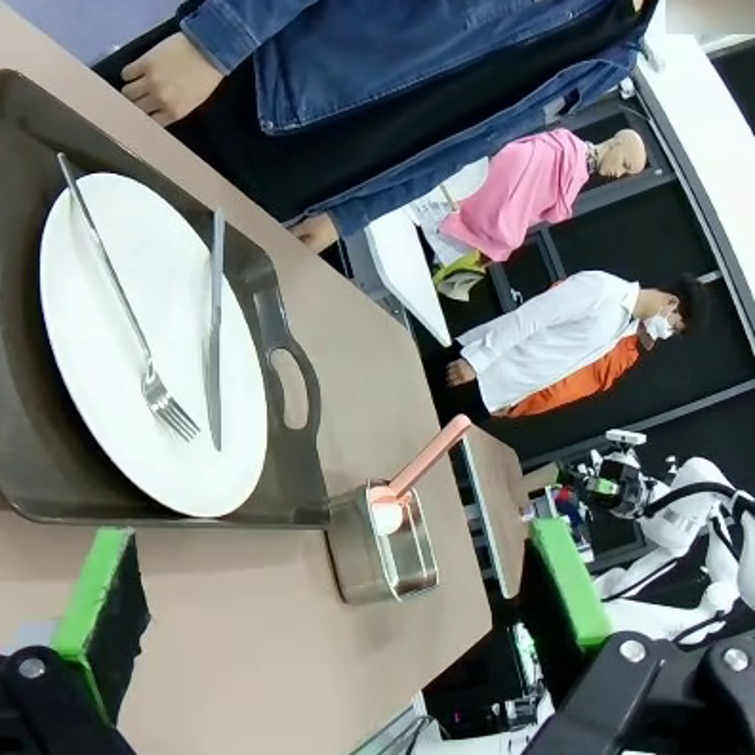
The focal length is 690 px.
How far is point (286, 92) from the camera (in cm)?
75.8
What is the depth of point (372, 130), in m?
0.78
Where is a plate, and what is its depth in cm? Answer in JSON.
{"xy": [124, 357], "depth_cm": 43.6}
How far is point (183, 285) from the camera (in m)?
0.54
